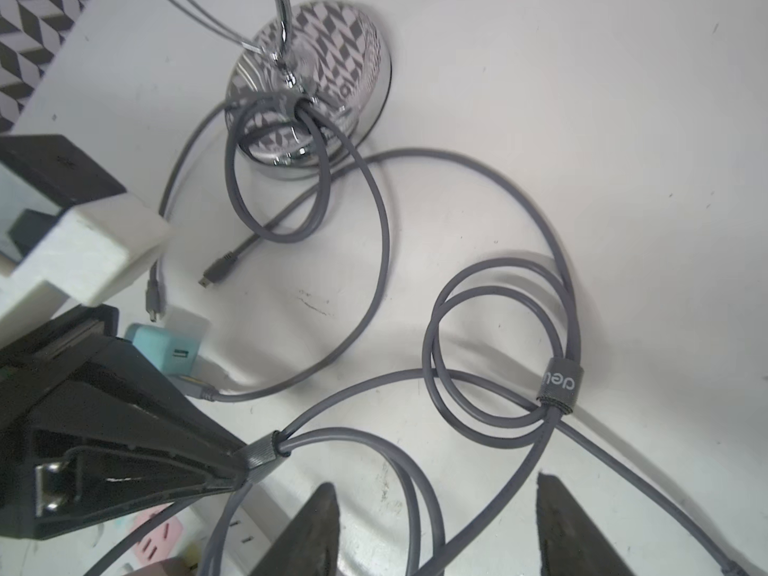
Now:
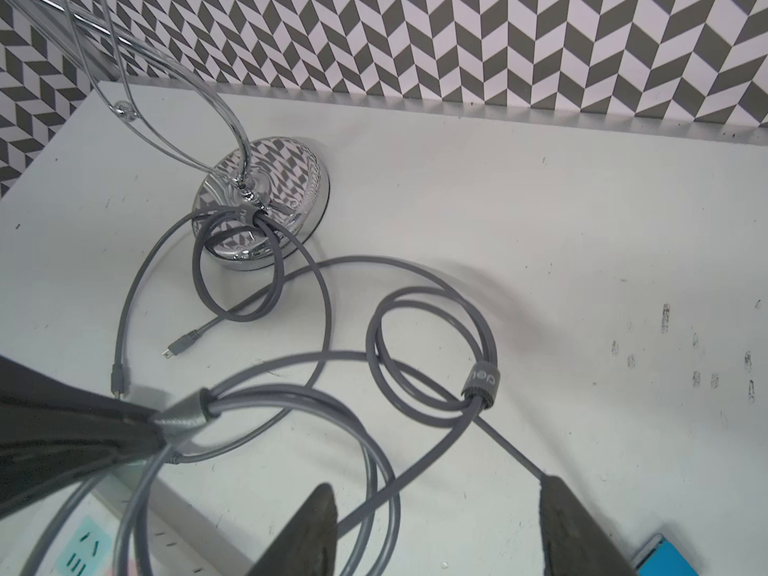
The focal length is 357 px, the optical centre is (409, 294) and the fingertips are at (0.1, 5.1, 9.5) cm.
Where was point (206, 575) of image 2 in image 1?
[252, 542]
